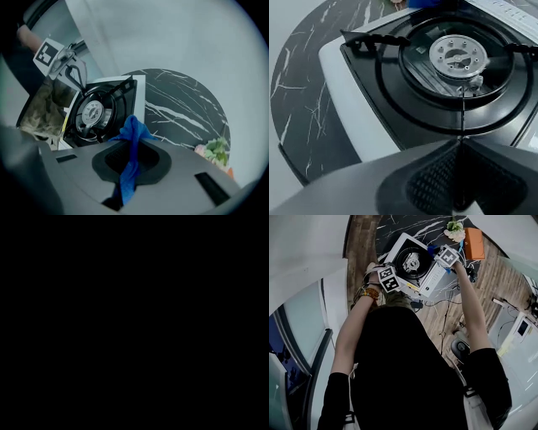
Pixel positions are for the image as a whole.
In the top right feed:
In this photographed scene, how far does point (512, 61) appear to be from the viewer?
0.414ft

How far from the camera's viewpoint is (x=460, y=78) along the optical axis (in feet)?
0.451

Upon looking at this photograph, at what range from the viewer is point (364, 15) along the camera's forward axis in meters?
0.363

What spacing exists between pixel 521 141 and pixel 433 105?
0.083m

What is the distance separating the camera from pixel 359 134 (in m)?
0.135

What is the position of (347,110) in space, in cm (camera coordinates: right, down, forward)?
(-5.1, 0.4, 14.6)

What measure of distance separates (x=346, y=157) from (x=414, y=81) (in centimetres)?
15.1

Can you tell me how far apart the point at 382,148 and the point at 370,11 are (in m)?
0.389

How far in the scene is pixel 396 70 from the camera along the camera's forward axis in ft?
0.497

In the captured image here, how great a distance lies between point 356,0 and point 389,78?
433 millimetres

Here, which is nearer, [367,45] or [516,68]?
[516,68]

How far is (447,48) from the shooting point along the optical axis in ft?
0.522

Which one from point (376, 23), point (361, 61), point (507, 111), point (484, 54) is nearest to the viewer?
point (507, 111)

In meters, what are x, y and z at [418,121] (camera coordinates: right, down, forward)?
(0.013, 0.011, 0.127)

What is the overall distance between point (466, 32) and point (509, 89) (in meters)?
0.097

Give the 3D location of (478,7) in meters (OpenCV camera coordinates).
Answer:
(0.114, -0.163, 0.181)

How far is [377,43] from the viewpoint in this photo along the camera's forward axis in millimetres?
174

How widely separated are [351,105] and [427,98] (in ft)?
0.232

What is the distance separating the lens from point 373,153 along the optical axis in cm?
12.6

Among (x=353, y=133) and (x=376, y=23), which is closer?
(x=353, y=133)

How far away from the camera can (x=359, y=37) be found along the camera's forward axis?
0.534 ft

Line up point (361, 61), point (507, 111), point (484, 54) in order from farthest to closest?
1. point (361, 61)
2. point (484, 54)
3. point (507, 111)

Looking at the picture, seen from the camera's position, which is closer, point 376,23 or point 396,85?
point 396,85
